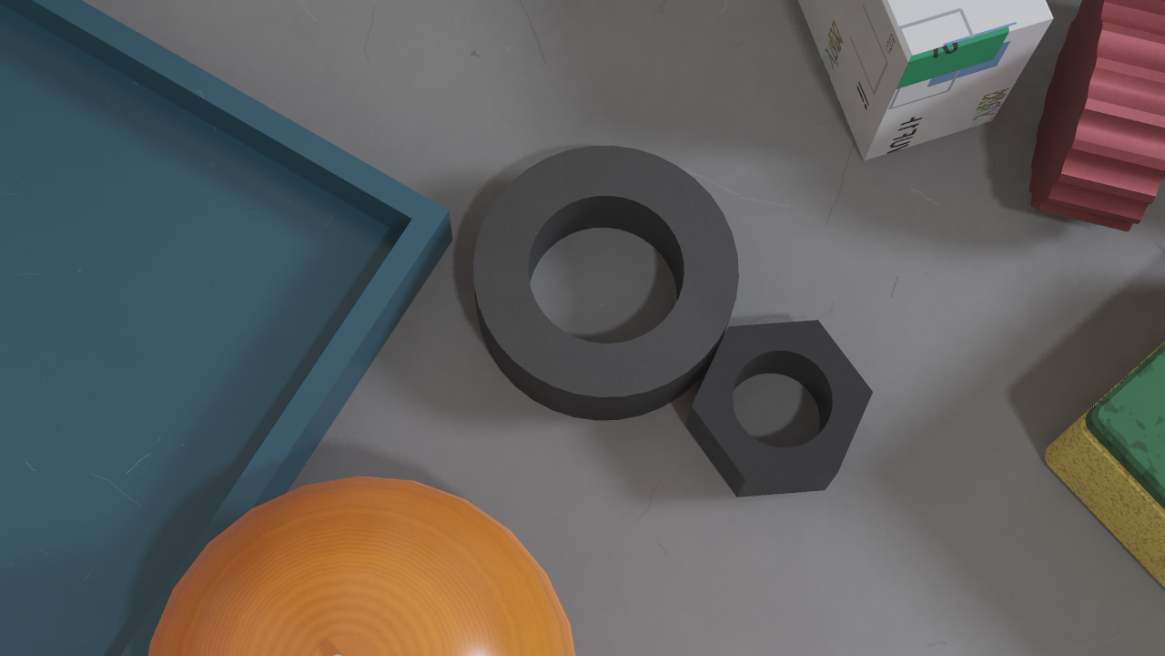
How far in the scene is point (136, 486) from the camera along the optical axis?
14.62 inches

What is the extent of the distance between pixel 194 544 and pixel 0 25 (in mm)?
126

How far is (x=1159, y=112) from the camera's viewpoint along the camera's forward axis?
355 millimetres

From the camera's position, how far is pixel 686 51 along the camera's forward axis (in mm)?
407

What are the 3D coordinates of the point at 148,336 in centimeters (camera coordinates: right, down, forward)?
(-9.1, 0.2, 38.1)

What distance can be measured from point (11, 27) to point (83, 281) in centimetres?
6.3

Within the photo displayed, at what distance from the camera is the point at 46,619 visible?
363 mm

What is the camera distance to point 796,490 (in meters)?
0.375

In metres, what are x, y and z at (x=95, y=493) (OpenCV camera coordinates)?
(-0.100, 0.034, 0.371)

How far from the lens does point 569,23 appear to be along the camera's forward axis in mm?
408

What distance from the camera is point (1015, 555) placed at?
1.229 feet

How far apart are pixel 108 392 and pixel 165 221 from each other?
0.039m

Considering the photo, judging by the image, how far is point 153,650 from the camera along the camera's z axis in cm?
31.4

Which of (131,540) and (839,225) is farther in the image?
(839,225)

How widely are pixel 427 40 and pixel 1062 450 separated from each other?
0.538ft

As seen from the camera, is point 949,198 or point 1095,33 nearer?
point 1095,33
